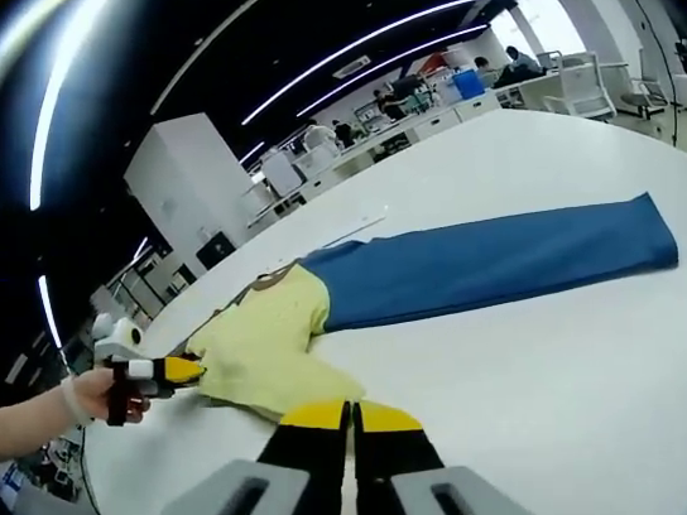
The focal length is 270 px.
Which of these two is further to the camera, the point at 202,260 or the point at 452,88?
the point at 202,260

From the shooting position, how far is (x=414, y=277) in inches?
9.05

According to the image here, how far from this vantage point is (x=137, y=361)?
22.0cm

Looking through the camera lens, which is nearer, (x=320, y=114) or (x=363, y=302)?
(x=363, y=302)

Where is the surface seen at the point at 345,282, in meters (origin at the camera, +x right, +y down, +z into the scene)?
(0.002, 0.027, 0.294)

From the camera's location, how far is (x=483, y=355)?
0.13 meters

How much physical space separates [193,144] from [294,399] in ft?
10.88

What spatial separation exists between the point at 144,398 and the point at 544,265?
0.43 m

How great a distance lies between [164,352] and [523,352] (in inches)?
29.69

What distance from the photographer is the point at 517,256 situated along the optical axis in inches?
6.72

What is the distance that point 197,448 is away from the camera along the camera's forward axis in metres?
0.18

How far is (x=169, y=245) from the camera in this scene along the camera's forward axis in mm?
2936

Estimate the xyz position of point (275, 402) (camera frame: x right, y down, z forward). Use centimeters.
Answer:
(-4.5, 9.6, 15.5)

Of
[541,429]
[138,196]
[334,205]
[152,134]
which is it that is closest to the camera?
[541,429]

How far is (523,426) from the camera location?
8.1 cm

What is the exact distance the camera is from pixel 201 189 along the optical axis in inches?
98.10

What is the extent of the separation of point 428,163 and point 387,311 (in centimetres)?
44.7

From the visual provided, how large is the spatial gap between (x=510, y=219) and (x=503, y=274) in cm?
8.0

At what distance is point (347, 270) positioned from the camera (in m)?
0.32

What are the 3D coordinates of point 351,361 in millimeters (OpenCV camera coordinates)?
(6, 78, 189)

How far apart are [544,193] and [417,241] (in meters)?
0.15

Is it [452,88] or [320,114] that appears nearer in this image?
[452,88]

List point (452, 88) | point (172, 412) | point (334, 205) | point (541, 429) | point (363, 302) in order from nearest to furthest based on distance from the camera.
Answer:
point (541, 429) → point (363, 302) → point (172, 412) → point (334, 205) → point (452, 88)
